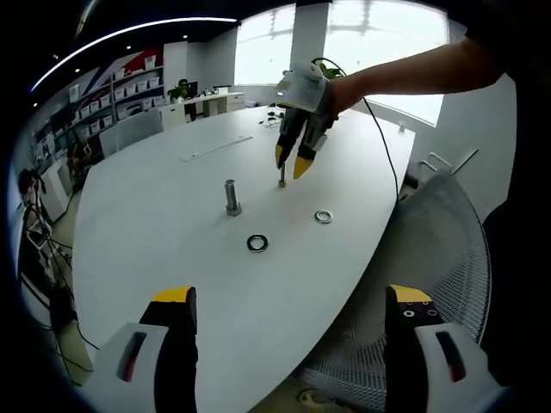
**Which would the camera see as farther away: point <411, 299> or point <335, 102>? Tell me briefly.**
From the camera's viewpoint, the farther of point <411, 299> and point <335, 102> is point <335, 102>.

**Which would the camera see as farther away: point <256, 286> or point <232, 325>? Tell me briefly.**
From the camera's viewpoint, the farther of point <256, 286> and point <232, 325> is point <256, 286>.

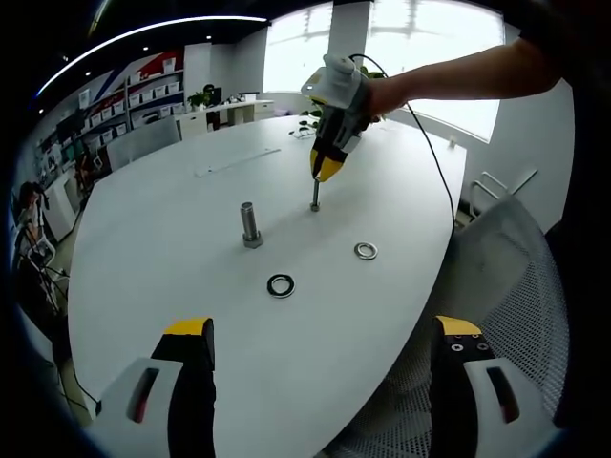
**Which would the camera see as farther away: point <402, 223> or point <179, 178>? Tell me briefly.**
From the camera's viewpoint, the farther of point <402, 223> and point <179, 178> is point <179, 178>.

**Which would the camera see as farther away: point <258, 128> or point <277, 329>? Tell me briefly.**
From the camera's viewpoint, the farther of point <258, 128> and point <277, 329> is point <258, 128>.

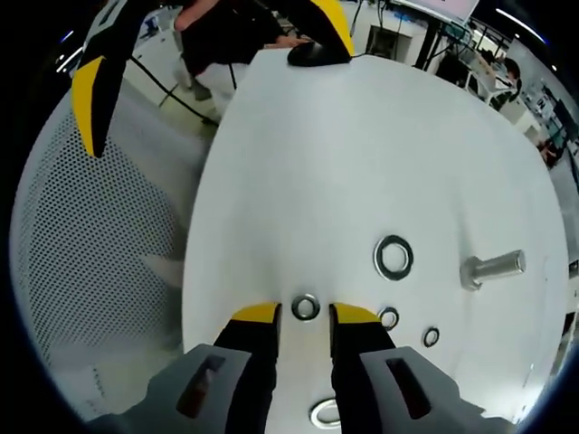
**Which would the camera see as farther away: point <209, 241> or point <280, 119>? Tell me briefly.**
From the camera's viewpoint, the farther of point <209, 241> and point <280, 119> is point <280, 119>.

